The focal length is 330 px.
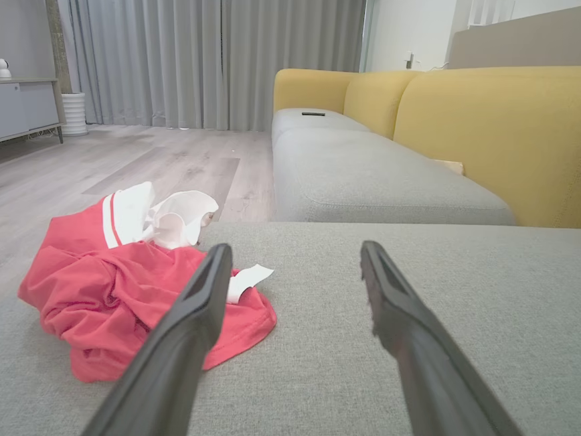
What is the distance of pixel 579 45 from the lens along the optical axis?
100.5cm

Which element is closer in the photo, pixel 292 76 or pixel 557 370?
pixel 557 370

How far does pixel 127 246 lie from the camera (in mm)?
313

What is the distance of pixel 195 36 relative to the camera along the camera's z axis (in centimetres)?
345.8

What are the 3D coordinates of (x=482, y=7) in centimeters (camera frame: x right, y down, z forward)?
(102.5, -112.4, 170.2)

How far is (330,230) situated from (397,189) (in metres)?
0.366

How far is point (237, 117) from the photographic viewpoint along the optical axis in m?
3.816

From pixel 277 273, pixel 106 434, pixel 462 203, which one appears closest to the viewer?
pixel 106 434

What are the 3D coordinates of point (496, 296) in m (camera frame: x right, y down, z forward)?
(0.225, 0.086, 0.348)

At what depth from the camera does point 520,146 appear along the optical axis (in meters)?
0.849

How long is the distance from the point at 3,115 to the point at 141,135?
4.044 ft

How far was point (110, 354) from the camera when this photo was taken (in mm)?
230

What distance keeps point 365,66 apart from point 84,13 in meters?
2.940

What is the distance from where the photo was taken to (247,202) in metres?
1.662

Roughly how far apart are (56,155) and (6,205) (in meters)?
1.041

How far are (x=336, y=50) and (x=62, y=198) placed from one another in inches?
123.31

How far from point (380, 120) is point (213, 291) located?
200.2 centimetres

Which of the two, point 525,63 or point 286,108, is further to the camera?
point 286,108

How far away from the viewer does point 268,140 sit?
335.5 cm

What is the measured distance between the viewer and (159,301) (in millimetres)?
277

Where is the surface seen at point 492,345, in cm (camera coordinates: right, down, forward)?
(18.1, 11.5, 28.4)

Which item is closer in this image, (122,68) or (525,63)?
(525,63)

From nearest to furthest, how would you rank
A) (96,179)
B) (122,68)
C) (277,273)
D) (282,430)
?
(282,430) < (277,273) < (96,179) < (122,68)
